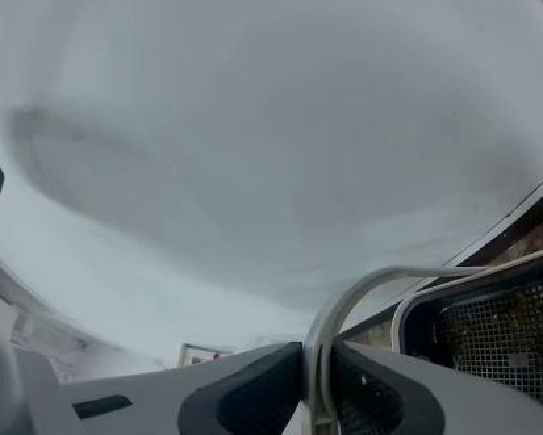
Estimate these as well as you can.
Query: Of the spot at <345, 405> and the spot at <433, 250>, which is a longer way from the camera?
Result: spot at <433, 250>
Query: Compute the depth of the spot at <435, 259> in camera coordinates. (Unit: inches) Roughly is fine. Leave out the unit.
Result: 12
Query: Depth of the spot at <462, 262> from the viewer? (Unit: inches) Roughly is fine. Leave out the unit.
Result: 10
